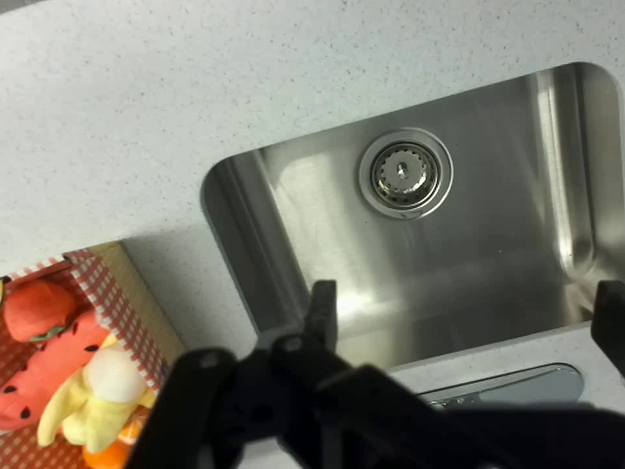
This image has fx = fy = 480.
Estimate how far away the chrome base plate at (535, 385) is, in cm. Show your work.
True size ≈ 15.9 cm
Edge pixels: (436, 389), (584, 381)
Apparent size = √((584 − 436)² + (389 − 381)²) = 148 px
Depth = focal length × true size ÷ apparent size = 480 × 15.9 ÷ 148 = 51.6 cm
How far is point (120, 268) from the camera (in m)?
0.41
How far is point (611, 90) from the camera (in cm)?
41.7
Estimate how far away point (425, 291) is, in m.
0.64
